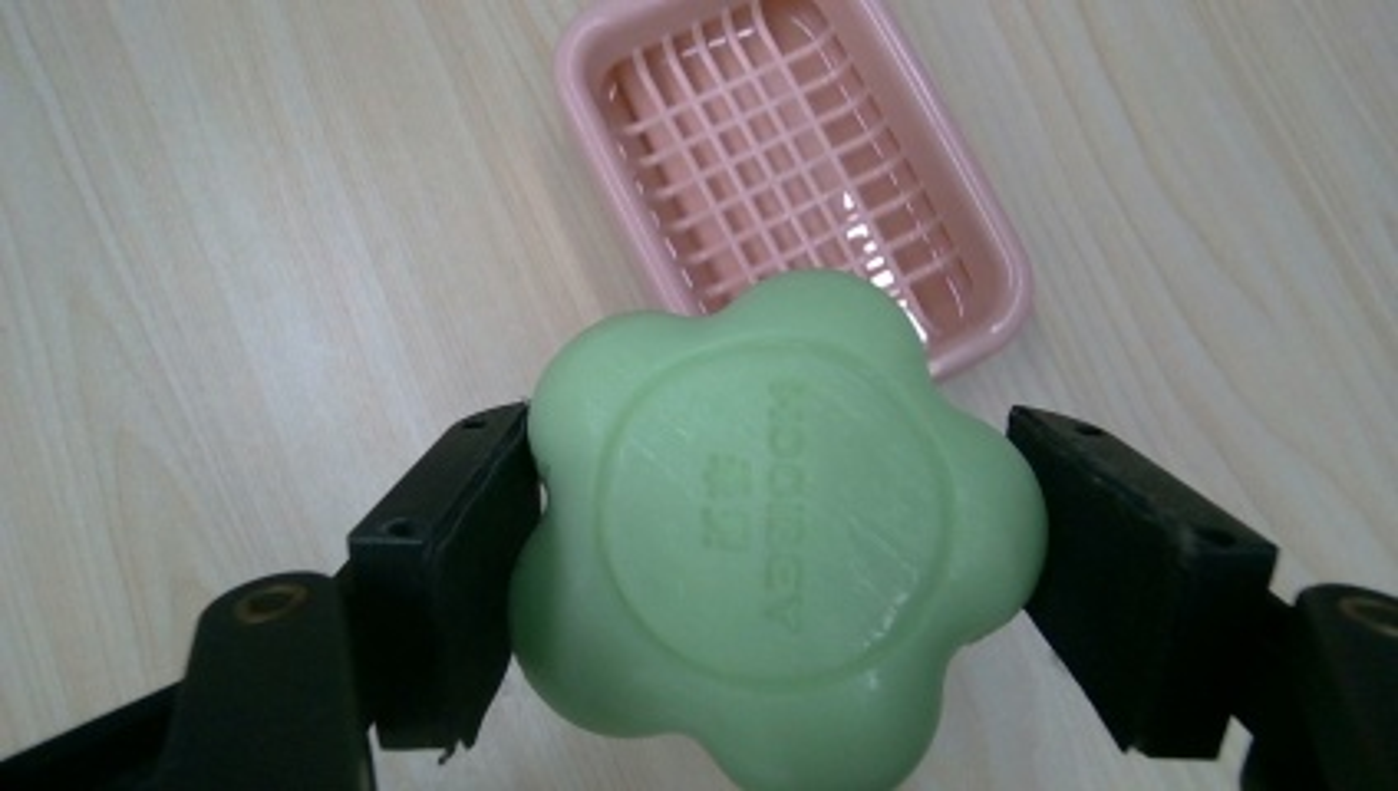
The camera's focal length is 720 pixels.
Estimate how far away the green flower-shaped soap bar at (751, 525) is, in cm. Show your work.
Real size ≈ 5.2 cm
Opposite edges: (548, 504), (1040, 556)
Size in the image = √((1040 - 548)² + (556 - 504)²) = 495 px
Depth = focal length · real size / size in the image = 720 · 5.2 / 495 = 7.6 cm
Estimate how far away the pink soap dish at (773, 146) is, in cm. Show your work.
Real size ≈ 8.4 cm
Opposite edges: (637, 257), (941, 105)
Size in the image = √((941 - 637)² + (257 - 105)²) = 340 px
Depth = focal length · real size / size in the image = 720 · 8.4 / 340 = 17.8 cm
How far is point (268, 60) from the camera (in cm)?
20.9
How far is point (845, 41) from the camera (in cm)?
18.3
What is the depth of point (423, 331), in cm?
20.0
